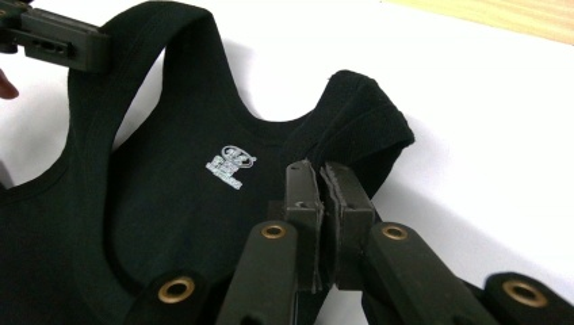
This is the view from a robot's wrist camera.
Depth of the spot at column 238, row 217 from the viewer?
[1] 13.4 in [2] 27.3 in [3] 6.5 in
3
What is the distance between the camera and the spot at column 547, row 110?
[1] 6.2 in [2] 12.2 in
1
Depth reading at the spot at column 455, row 167?
[1] 8.9 in [2] 6.1 in
2
